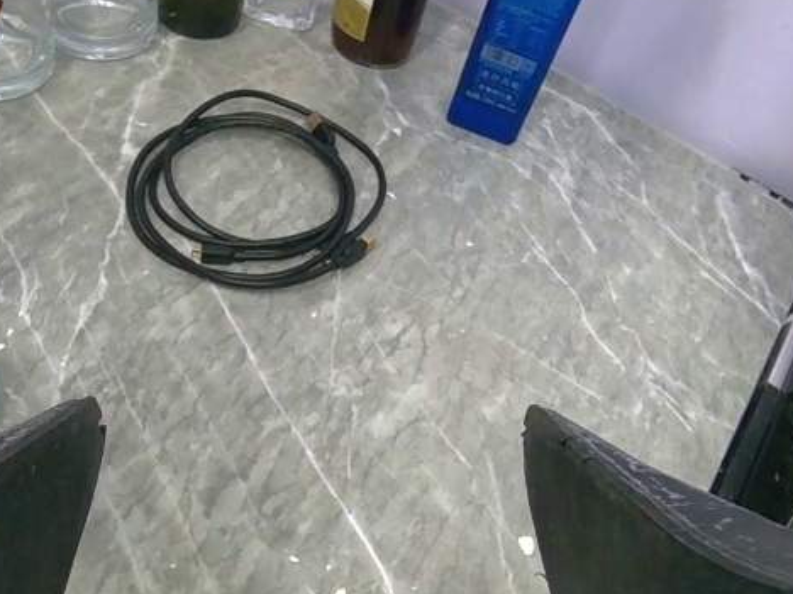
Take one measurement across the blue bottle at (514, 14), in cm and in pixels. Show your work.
Real size ≈ 5.6 cm
Opposite edges: (489, 3), (561, 37)
Size in the image = √((561 - 489)² + (37 - 3)²) = 80 px
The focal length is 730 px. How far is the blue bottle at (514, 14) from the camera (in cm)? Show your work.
Depth = focal length × real size / size in the image = 730 × 5.6 / 80 = 51.1 cm
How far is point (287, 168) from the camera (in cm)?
52.8
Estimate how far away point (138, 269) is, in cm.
45.0
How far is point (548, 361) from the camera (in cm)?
46.7
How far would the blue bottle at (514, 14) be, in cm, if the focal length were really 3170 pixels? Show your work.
Depth = focal length × real size / size in the image = 3170 × 5.6 / 80 = 221.9 cm
